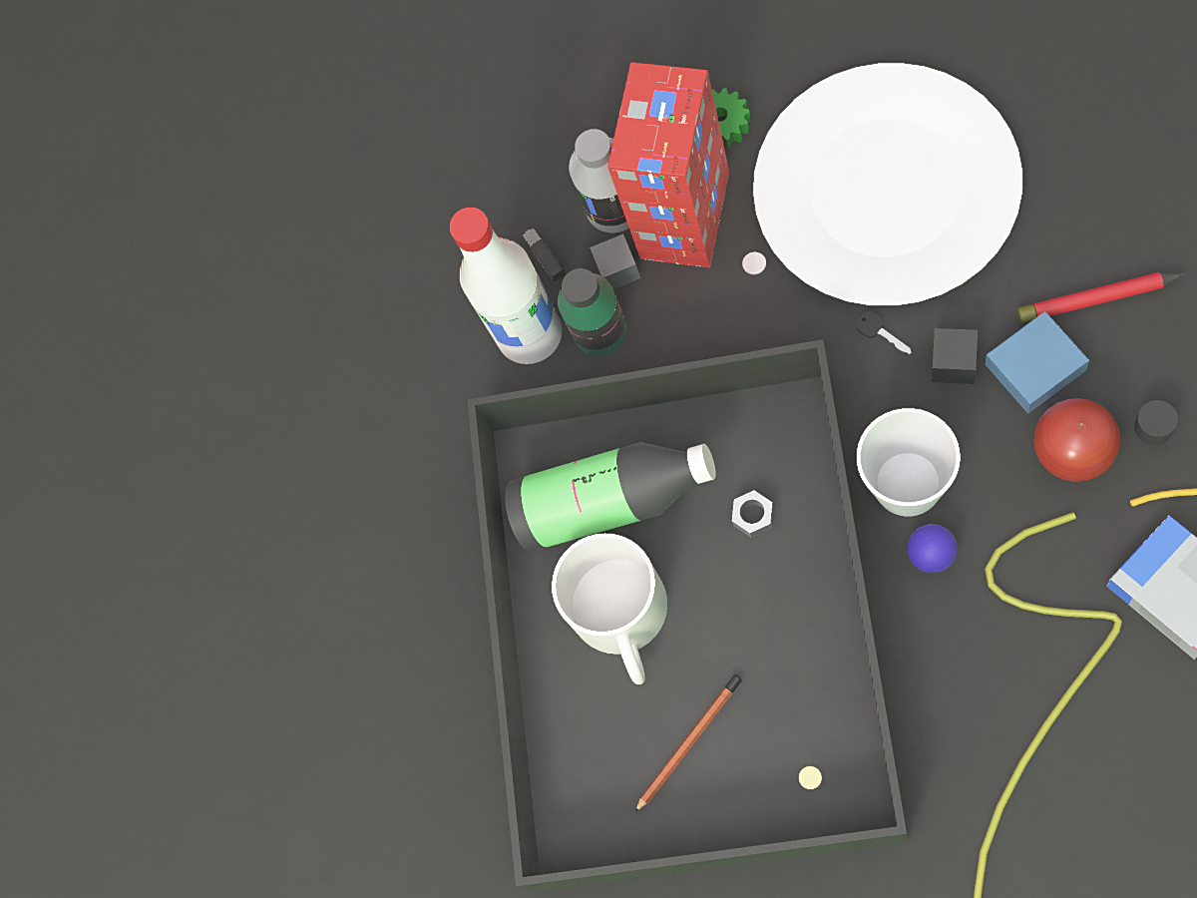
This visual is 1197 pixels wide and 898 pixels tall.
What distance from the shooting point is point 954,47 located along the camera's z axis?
5.225ft

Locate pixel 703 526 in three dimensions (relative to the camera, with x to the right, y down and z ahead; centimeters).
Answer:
(8.9, 6.5, 149.7)

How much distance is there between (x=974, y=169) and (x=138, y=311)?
2.529 ft

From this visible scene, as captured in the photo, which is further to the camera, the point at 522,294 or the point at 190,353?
the point at 190,353

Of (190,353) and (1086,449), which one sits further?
(190,353)

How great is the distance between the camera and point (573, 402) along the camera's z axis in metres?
1.508

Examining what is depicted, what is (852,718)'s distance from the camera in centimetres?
142.9

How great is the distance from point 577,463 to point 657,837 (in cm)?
31.0

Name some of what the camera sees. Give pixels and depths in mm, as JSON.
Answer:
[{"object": "cap", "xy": [1155, 422], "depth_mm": 1439}, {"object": "marker", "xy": [1096, 295], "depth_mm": 1489}]

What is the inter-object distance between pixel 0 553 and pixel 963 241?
898 millimetres

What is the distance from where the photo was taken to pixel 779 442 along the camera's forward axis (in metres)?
1.508

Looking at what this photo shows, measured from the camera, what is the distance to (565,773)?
1.455m

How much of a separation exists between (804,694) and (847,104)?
1.735ft

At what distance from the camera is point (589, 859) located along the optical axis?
1.431 meters

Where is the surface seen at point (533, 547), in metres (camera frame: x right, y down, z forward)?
(-0.054, 0.082, 1.478)

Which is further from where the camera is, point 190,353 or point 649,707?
point 190,353

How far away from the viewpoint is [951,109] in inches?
61.55

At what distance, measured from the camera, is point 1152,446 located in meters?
1.457
